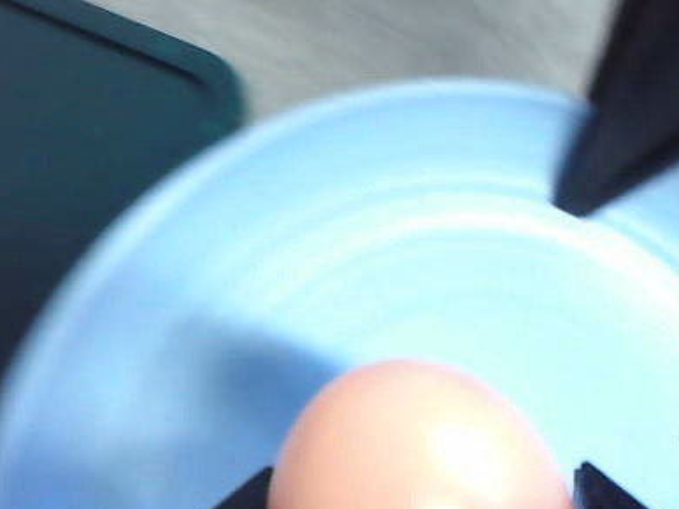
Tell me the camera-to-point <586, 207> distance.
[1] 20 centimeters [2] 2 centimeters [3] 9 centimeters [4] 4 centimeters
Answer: [1]
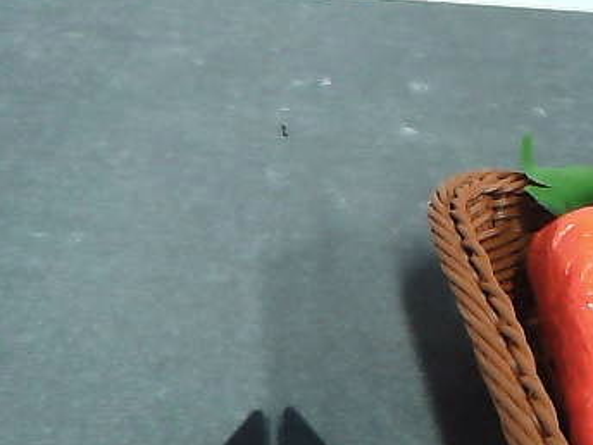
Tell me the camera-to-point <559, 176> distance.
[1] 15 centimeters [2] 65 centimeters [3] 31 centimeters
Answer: [3]
